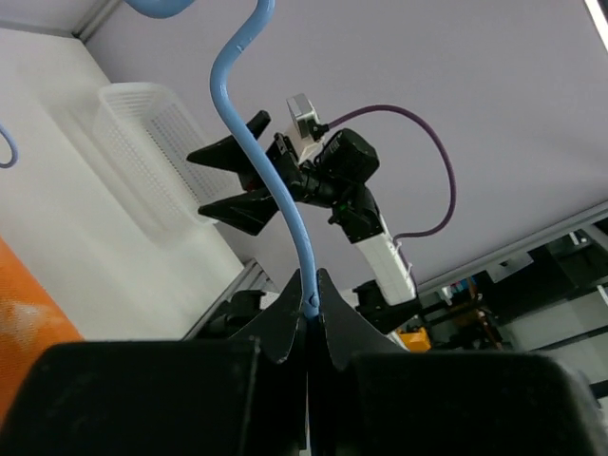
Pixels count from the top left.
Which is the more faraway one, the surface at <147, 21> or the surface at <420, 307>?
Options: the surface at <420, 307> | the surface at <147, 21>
the surface at <147, 21>
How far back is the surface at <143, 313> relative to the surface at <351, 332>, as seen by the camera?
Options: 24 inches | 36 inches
24 inches
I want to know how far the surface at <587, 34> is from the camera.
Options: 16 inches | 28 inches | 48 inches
28 inches
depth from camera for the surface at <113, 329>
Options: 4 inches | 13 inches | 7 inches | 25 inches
25 inches
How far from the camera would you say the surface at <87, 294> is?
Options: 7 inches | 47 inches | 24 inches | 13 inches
24 inches
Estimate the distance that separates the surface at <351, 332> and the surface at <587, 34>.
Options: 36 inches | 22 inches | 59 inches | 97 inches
36 inches
